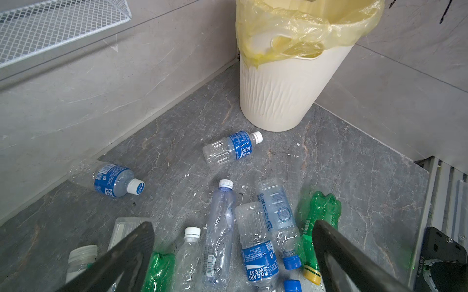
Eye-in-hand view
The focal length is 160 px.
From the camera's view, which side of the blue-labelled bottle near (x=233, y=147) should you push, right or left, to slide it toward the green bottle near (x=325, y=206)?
Left
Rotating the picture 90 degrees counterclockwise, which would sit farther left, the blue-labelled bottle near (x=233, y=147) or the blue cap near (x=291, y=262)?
The blue-labelled bottle
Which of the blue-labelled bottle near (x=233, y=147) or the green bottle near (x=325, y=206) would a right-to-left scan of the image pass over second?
The blue-labelled bottle
